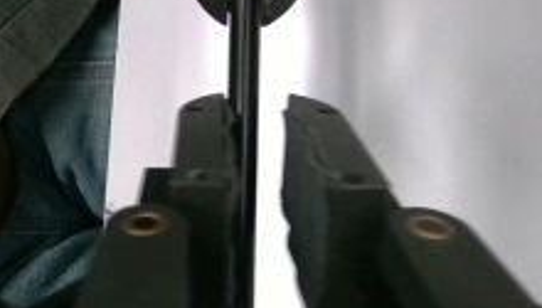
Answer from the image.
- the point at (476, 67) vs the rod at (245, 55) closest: the rod at (245, 55)
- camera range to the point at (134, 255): 6.2 cm
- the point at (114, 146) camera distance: 17.6 cm
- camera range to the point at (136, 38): 18.4 cm
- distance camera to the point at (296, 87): 17.9 cm
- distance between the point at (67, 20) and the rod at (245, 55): 20.6 cm
